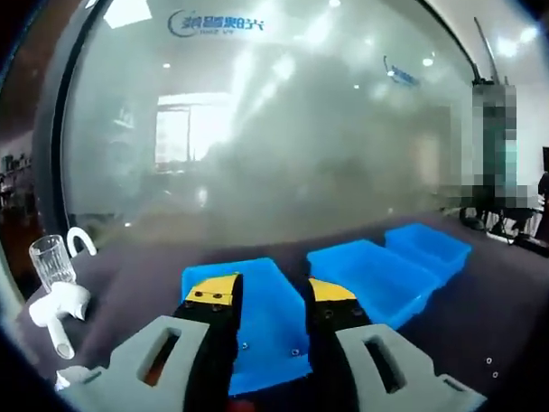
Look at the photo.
camera to pixel (243, 355) distance pls Roughly 14.9 cm
i need the depth for pixel (415, 211) Roughly 62.6 cm
Depth reading at pixel (251, 73)? Roughly 33.8 cm
what is distance of pixel (400, 217) to the camera Roughly 57.2 cm
depth from camera for pixel (215, 287) Roughly 9.1 cm
Pixel (243, 355) from pixel (117, 177), distance? Roughly 40.6 cm
Guess how far pixel (173, 57) is from the lens. Roughly 27.6 cm
